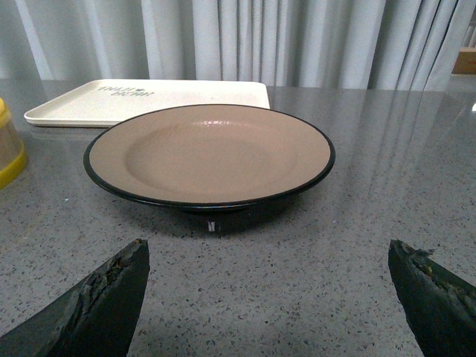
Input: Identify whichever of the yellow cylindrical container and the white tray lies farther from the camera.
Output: the white tray
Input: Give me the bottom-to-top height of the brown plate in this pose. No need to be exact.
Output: approximately 5 centimeters
